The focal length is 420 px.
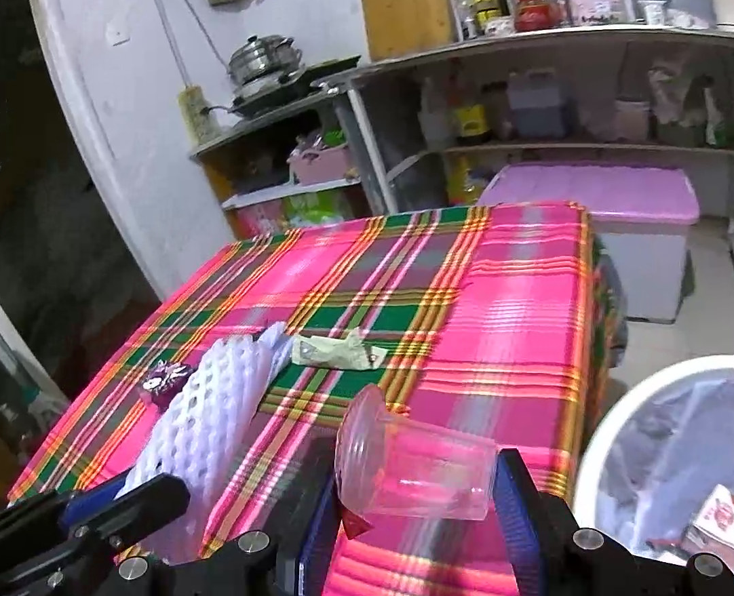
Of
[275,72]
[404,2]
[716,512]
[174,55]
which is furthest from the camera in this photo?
[275,72]

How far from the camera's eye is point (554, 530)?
6.9 centimetres

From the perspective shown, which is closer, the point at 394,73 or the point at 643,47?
the point at 643,47

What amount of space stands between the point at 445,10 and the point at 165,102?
1003 mm

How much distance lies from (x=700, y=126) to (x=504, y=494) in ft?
3.93

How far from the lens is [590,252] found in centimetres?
36.3

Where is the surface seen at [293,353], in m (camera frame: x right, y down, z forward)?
(-0.063, 0.046, 0.350)

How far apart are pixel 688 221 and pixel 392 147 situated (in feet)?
2.71

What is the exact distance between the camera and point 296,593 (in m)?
0.06

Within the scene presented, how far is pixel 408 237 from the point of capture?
48.8 centimetres

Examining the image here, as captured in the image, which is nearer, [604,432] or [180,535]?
[180,535]

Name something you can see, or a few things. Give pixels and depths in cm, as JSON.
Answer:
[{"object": "tabletop", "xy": [419, 323], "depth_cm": 34.0}]

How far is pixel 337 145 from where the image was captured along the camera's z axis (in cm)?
113.3

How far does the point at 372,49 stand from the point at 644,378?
1298 mm

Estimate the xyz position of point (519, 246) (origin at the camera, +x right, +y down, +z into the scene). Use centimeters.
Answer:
(14.7, -5.3, 38.9)

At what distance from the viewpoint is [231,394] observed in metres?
0.17

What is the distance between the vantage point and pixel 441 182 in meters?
1.43

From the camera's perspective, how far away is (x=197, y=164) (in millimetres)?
1452
